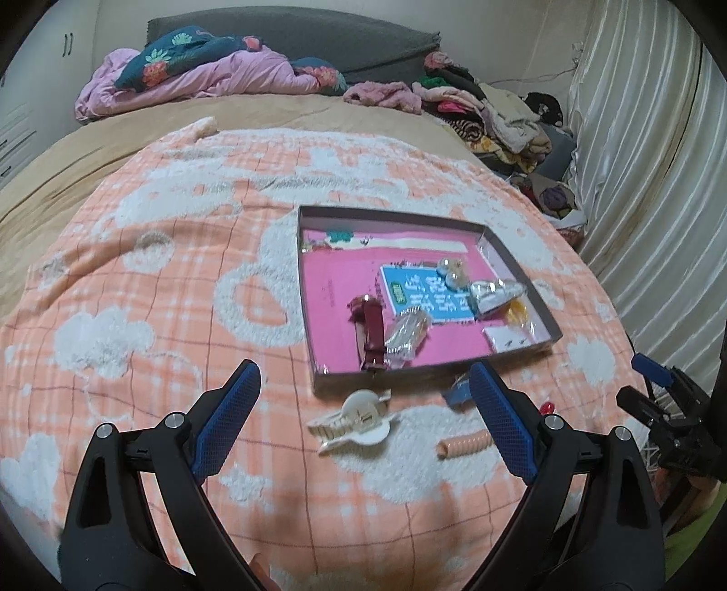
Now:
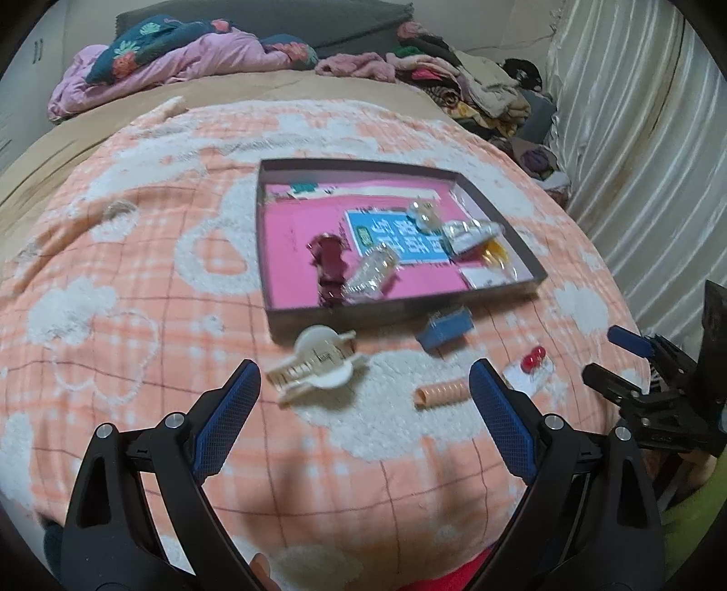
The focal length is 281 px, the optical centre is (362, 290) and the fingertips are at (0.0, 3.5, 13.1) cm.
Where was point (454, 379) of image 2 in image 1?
[472, 432]
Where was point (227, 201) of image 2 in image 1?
[265, 245]
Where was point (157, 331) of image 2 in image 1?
[200, 378]
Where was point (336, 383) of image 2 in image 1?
[375, 441]
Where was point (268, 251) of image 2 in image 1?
[308, 304]
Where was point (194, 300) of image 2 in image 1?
[236, 349]
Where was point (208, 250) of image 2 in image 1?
[248, 297]
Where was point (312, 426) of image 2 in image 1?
[348, 472]
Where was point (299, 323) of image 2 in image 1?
[341, 381]
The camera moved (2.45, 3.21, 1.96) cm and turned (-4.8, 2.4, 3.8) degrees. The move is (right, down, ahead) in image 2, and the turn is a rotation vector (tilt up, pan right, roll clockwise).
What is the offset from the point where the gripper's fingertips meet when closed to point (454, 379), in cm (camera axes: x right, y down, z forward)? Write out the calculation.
Same point in image 1: (472, 432)
Lens distortion: too large to triangulate
Estimated depth ≈ 22.1 cm
Right of the camera ≈ 7.8 cm
Down from the camera ≈ 7.6 cm
From the fingertips = (right, down, depth) − fingertips = (7.8, 7.6, 22.1) − (0.0, 3.5, 13.1) = (7.8, 4.1, 9.0) cm
Is that point where the fingertips would close? no
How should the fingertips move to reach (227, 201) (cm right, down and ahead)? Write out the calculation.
Same point in image 1: (265, 245)
Lens distortion: too large to triangulate
Estimated depth ≈ 29.1 cm
Right of the camera ≈ -15.9 cm
Down from the camera ≈ -10.4 cm
From the fingertips = (right, down, depth) − fingertips = (-15.9, -10.4, 29.1) − (0.0, 3.5, 13.1) = (-15.9, -13.9, 16.0) cm
Is that point where the fingertips would close? no
